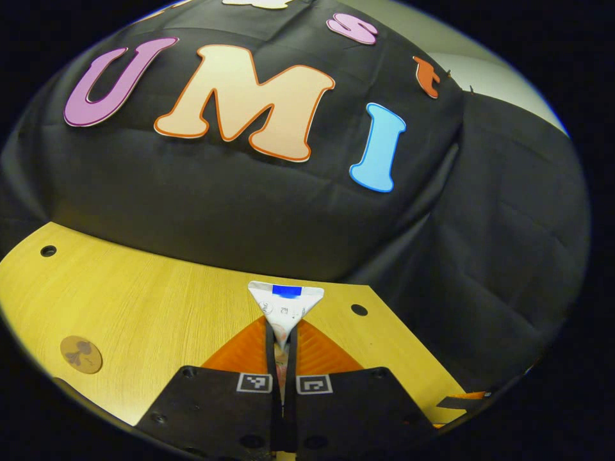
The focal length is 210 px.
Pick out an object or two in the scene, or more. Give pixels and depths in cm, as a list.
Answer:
- white toothpaste tube [285, 306]: 12.7 cm

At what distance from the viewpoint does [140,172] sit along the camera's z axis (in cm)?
31.7

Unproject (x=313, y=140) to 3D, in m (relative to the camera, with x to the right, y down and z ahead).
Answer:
(0.019, -0.239, 0.438)

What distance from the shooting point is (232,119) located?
34.9cm

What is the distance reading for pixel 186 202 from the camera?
0.397 m

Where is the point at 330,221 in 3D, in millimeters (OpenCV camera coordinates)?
(63, -27, 559)

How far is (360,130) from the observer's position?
0.470 meters

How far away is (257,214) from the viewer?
469 mm

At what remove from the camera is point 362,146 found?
0.493 m

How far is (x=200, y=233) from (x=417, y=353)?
0.661m

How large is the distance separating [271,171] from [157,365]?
0.489 metres

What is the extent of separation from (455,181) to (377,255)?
0.448m

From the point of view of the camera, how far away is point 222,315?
1.177 feet

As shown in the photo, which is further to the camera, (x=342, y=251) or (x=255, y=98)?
(x=342, y=251)

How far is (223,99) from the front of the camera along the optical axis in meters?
0.318

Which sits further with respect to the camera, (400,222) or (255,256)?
(400,222)

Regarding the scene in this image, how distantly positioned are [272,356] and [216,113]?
459 millimetres

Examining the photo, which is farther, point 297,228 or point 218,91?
point 297,228
